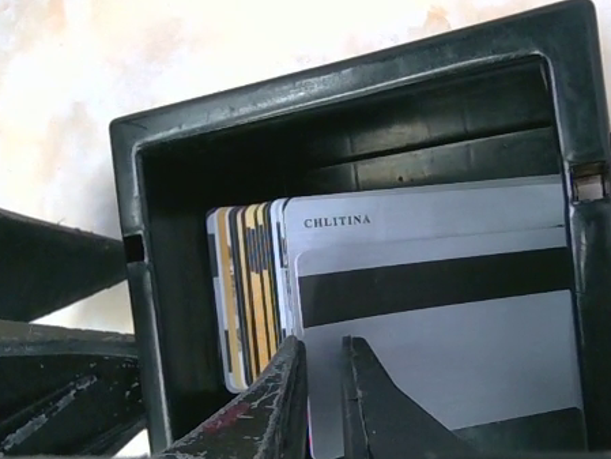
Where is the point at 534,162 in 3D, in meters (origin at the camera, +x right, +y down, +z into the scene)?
(0.054, -0.016, 0.136)

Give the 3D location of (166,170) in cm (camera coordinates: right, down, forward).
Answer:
(-3.6, -1.5, 15.8)

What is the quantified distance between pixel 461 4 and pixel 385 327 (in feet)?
0.381

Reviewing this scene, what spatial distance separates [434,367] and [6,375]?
105mm

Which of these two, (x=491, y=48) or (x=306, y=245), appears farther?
(x=306, y=245)

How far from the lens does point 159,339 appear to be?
0.153 meters

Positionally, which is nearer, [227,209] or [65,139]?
[227,209]

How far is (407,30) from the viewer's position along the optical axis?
20.4 cm

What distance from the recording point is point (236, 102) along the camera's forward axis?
0.143 metres

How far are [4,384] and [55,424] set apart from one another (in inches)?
0.71

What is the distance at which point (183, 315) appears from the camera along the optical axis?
159 mm

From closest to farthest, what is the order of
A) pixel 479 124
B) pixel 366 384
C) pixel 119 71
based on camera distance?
pixel 366 384 < pixel 479 124 < pixel 119 71

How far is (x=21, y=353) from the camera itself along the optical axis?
0.144 meters

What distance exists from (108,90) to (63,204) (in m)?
0.057

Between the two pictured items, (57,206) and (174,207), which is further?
(57,206)

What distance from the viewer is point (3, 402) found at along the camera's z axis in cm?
14.7

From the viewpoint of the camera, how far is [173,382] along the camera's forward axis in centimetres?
15.5

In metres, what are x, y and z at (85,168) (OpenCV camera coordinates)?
(-0.098, -0.027, 0.272)

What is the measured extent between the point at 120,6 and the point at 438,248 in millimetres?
190

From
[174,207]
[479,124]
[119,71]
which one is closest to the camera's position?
[479,124]

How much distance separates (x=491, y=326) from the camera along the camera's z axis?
0.139 meters

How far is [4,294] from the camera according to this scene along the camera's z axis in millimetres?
232
